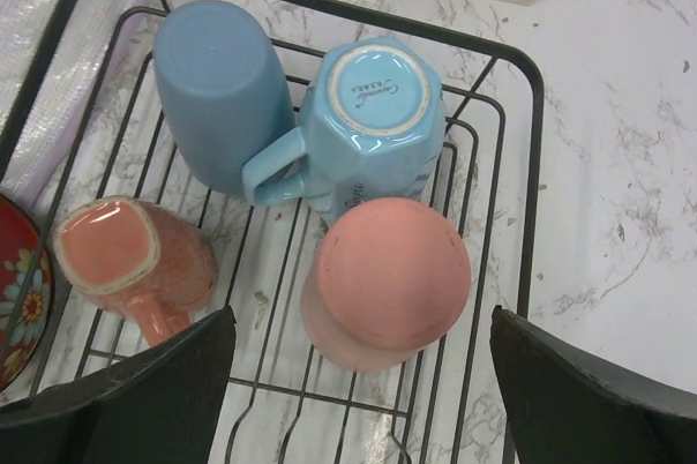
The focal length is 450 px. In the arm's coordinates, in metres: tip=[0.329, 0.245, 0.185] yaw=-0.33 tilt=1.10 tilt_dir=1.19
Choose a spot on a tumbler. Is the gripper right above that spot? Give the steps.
Tumbler: pixel (391, 275)
Where the gripper would land: (356, 326)
Offset right in the image ≈ 0.013 m
Offset up in the image ≈ 0.019 m
Image right, in the arm's axes = (cos(yaw), sin(yaw)) = (cos(-0.33), sin(-0.33)) = (0.946, -0.324)
Image up, in the arm's axes = (-sin(yaw), cos(yaw)) = (0.324, 0.946)
Move = offset right * image right + offset up * image up = 0.013 * (0.946, -0.324) + 0.019 * (0.324, 0.946) = (0.018, 0.014) m
Goal = tip + move = (0.329, 0.245) + (0.018, 0.014) = (0.347, 0.259) m
Distance to move = sqrt(0.018^2 + 0.014^2) = 0.023 m
Lined up (within 0.02 m)? 0.023 >= 0.02, so no
